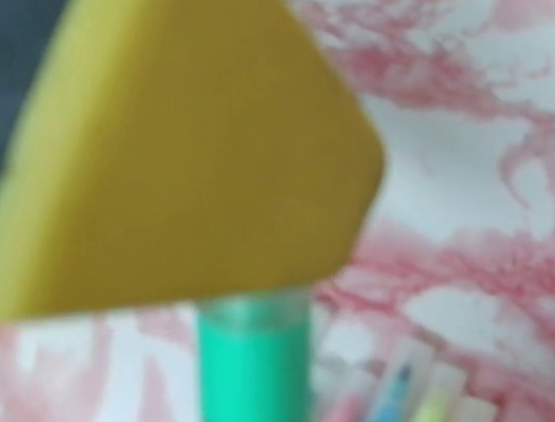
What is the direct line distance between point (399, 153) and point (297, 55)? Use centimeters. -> Around 21.0 cm.
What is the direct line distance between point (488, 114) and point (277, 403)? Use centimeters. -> Around 21.0 cm.
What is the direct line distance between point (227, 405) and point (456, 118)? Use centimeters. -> Around 21.0 cm.
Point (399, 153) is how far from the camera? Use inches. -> Close to 9.7 in.
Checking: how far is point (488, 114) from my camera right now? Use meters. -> I'd estimate 0.239 m.
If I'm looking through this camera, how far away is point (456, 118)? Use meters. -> I'd estimate 0.244 m.
